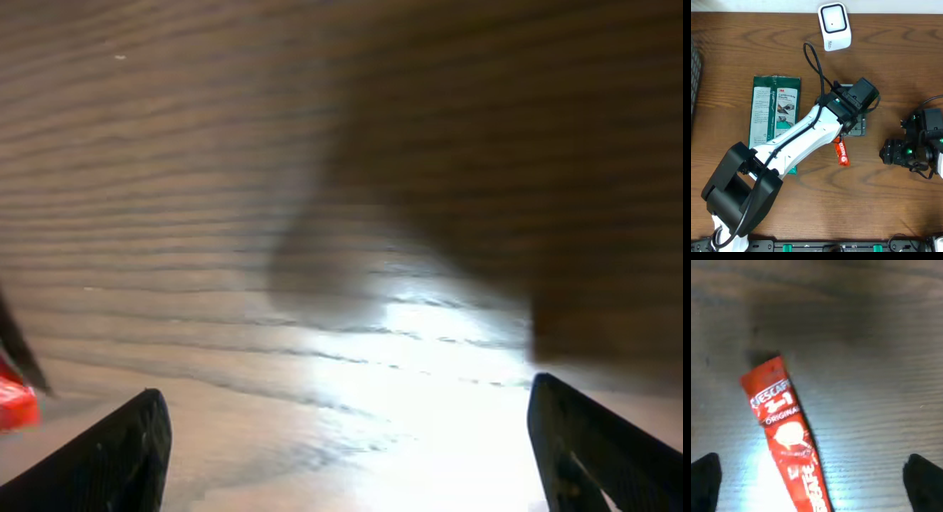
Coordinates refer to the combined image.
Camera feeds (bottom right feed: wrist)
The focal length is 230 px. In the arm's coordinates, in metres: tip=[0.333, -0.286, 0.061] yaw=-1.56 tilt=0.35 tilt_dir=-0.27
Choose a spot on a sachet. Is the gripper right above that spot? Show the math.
Sachet: pixel (785, 428)
Going straight down, the gripper lands at: (800, 424)
Gap right in the picture: about -0.010 m
Gap up in the picture: about -0.003 m
Picture right, in the arm's axes = (cos(yaw), sin(yaw)) = (cos(-1.56), sin(-1.56)) = (0.011, -1.000)
Picture up, in the arm's axes = (-sin(yaw), cos(yaw)) = (1.000, 0.011)
Move = gap right * picture right + gap up * picture up = -0.010 * (0.011, -1.000) + (-0.003) * (1.000, 0.011) = (-0.003, 0.010) m
Target = tip + move = (0.333, -0.286) + (-0.003, 0.010) = (0.330, -0.276) m
Length of the move = sqrt((-0.003)^2 + 0.010^2) = 0.010 m
Lined up (within 0.02 m)? 0.010 < 0.02, so yes
